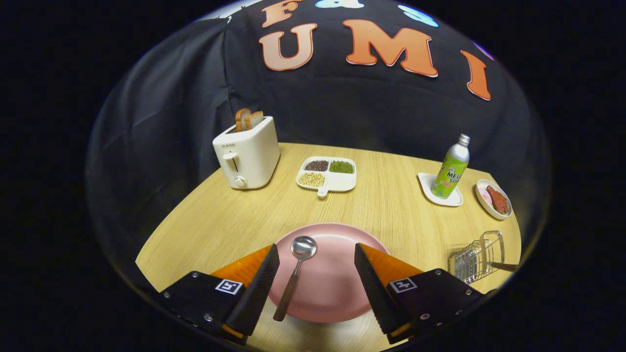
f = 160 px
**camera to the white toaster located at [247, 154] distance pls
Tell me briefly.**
About 33.8cm from the camera.

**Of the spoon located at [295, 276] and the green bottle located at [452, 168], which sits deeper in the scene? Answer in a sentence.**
The farther one is the green bottle.

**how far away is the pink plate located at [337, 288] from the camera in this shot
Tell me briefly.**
Around 19.5cm.

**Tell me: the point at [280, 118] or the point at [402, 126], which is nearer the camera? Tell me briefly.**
The point at [402, 126].

